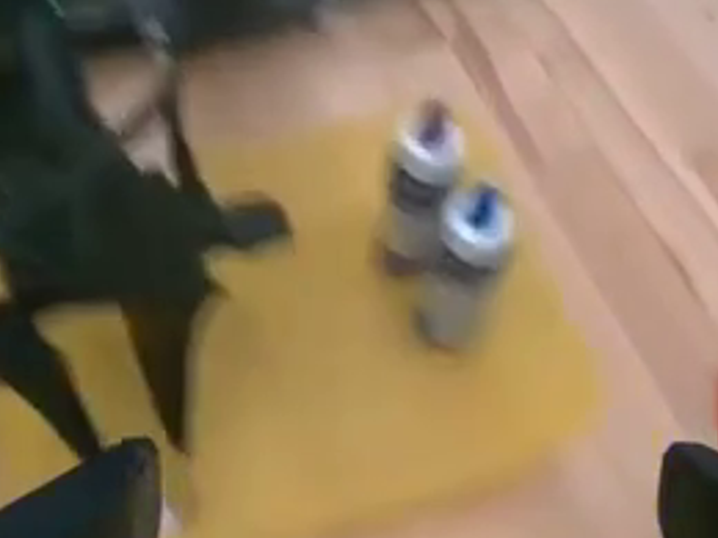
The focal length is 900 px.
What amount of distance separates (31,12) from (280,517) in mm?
240

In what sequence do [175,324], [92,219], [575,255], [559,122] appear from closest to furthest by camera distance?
[92,219] → [175,324] → [575,255] → [559,122]

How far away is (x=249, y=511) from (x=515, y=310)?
0.175 m

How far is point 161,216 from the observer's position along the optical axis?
1.047 feet

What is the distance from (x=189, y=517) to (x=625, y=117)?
349 mm

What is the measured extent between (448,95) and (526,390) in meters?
0.199

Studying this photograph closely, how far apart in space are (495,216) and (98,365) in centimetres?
21.0

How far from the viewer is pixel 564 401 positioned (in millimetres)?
452

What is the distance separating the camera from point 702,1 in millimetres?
612

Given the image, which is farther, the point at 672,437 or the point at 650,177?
the point at 650,177

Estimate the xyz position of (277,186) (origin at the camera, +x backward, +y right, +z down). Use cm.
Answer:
(-51.1, -4.6, -4.6)

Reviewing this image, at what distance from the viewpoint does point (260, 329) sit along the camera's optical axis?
464 mm

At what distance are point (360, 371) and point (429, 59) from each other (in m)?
0.221

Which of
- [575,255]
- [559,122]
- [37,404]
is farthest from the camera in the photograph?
[559,122]

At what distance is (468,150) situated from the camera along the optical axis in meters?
0.538

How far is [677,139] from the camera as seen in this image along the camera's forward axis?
1.795 ft

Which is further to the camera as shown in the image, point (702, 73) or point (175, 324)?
point (702, 73)

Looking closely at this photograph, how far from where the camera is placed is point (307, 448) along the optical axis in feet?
1.413

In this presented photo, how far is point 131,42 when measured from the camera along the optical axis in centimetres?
55.5

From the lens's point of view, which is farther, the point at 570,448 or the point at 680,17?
the point at 680,17

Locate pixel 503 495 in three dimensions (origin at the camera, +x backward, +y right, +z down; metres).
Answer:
(-0.424, 0.069, 0.109)

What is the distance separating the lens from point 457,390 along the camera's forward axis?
45.2 centimetres

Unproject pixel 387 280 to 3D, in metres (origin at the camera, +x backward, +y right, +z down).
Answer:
(-0.484, 0.015, 0.007)
